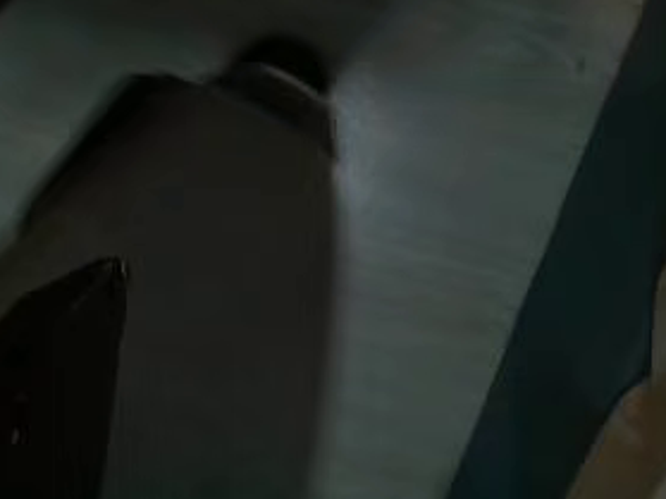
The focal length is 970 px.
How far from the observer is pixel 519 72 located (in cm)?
65.2

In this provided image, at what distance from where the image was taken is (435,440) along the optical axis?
71.2 cm

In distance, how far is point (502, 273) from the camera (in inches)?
26.66

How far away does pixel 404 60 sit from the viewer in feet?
2.14

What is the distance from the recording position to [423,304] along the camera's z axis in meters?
0.69

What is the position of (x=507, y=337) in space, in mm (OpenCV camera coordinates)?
(123, 61, 689)

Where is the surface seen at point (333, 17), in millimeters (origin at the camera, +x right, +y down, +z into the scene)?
(0, -159, 651)

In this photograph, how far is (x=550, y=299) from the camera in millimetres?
638

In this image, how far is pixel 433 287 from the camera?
683 mm

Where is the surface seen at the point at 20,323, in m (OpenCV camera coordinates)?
(-0.031, 0.007, 0.095)

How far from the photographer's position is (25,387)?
8.8 centimetres

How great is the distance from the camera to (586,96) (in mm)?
653
